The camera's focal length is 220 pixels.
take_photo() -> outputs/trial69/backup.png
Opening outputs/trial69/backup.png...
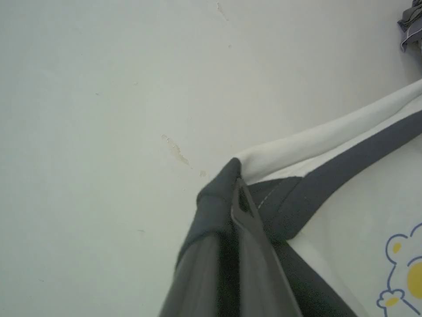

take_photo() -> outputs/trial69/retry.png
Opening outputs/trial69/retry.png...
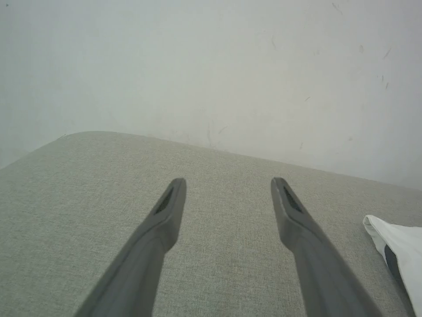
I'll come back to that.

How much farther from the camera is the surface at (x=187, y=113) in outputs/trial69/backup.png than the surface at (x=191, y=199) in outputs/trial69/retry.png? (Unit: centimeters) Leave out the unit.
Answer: 19.0
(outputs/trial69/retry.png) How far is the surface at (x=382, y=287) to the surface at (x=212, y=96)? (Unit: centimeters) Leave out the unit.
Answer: 50.2
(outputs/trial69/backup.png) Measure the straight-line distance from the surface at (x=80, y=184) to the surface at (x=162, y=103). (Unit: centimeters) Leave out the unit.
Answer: 22.6
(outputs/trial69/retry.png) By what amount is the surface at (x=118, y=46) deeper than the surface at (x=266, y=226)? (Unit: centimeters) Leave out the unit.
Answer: 28.4
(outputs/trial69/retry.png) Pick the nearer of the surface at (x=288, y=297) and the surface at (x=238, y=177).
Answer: surface at (x=288, y=297)
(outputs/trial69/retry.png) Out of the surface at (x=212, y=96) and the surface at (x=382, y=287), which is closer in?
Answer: surface at (x=382, y=287)
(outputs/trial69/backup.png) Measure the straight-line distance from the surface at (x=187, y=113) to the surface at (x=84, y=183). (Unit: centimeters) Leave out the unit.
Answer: 24.4
